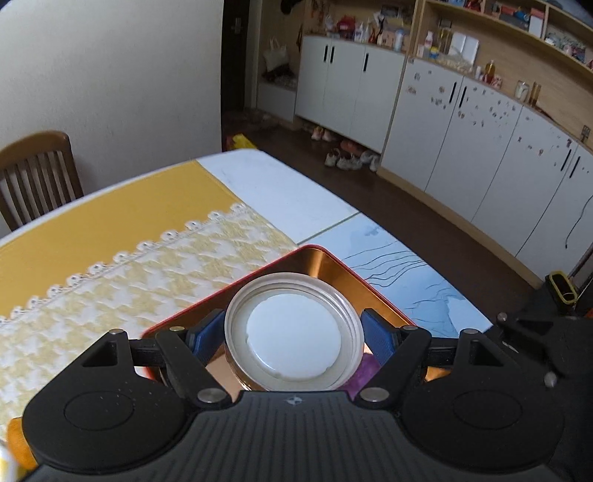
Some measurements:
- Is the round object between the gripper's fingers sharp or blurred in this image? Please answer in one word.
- Sharp
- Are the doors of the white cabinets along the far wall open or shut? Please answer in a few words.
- They are shut.
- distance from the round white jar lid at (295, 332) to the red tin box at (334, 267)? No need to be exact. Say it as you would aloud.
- thirteen centimetres
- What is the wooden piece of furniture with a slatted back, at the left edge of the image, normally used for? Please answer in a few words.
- Sitting on
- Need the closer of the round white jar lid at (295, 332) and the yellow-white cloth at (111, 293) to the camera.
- the round white jar lid
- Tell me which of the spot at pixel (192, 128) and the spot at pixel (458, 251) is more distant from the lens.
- the spot at pixel (458, 251)
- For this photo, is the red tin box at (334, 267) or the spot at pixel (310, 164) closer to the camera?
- the red tin box at (334, 267)
